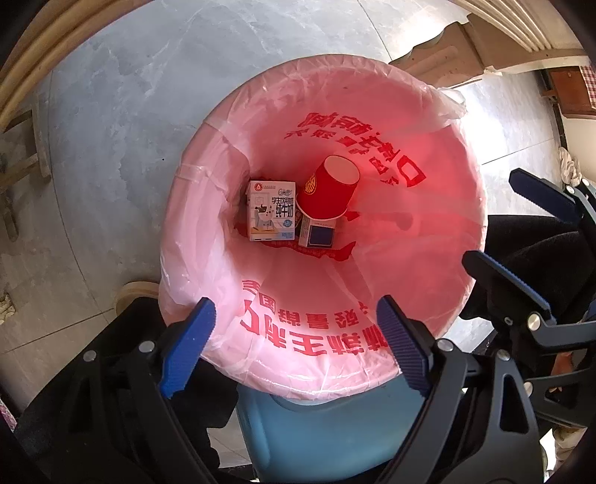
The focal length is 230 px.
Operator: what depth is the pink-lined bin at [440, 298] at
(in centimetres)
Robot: 19.2
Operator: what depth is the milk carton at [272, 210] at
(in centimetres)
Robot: 31.4
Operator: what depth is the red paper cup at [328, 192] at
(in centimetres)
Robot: 30.6
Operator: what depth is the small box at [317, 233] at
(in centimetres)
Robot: 35.7
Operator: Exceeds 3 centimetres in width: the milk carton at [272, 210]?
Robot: yes
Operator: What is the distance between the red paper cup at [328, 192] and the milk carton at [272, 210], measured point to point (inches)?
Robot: 3.2
